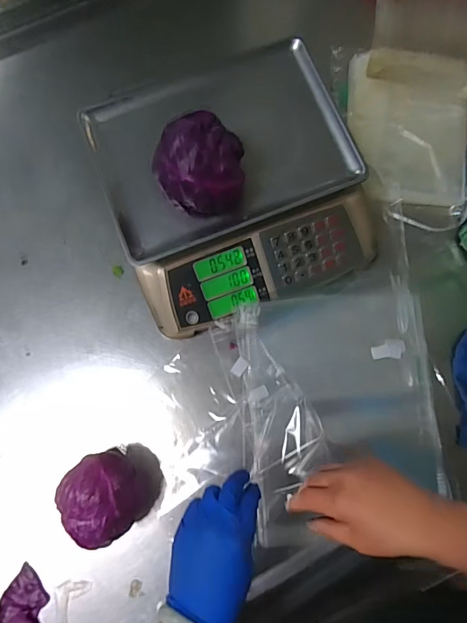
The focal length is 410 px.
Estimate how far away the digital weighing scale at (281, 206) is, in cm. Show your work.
Edge pixels: (121, 243), (360, 152)
Real size: about 37.1 cm
Apparent size = sqrt((360 - 121)^2 + (243 - 152)^2) = 256 px
Distance = focal length * real size / apparent size = 410 * 37.1 / 256 = 59.4 cm
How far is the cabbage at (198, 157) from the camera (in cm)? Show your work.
Edge pixels: (199, 110), (199, 217)
Real size: about 13.1 cm
Apparent size = 217 - 110 = 107 px
Distance = focal length * real size / apparent size = 410 * 13.1 / 107 = 50.2 cm
